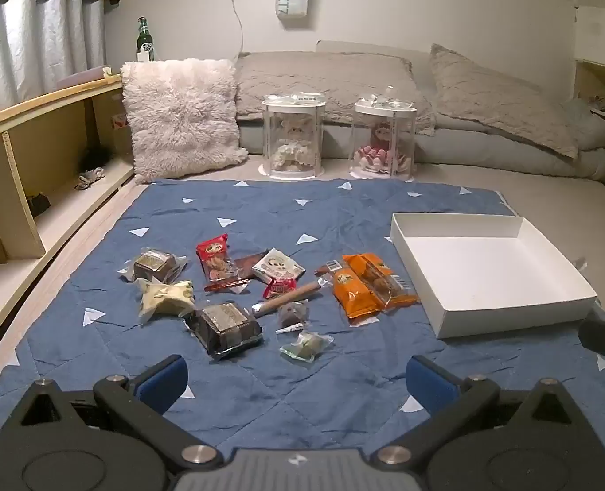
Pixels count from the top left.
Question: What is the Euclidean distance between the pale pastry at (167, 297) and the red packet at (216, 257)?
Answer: 4.6 inches.

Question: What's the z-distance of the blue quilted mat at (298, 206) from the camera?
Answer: 28.9 inches.

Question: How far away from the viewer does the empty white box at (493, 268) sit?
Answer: 21.1 inches.

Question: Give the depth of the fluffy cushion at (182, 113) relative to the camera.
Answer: 32.3 inches.

